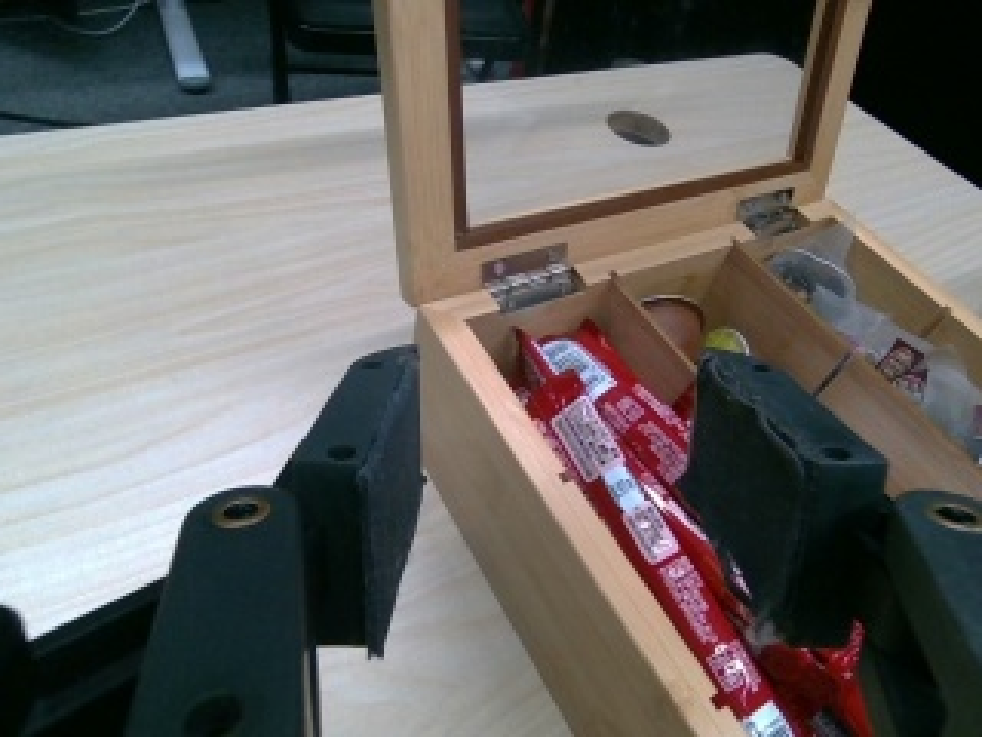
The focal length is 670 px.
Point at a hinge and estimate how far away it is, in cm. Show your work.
Position in the image: (529, 277)
Edge pixels: (522, 253), (534, 301)
Apparent size = sqrt((534 - 522)^2 + (301 - 253)^2) = 49 px
Physical size ≈ 1.9 cm
Distance from the camera = focal length * physical size / apparent size = 670 * 1.9 / 49 = 26.0 cm
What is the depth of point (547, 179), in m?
0.252
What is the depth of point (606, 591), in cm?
17.6
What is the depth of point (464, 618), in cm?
23.9
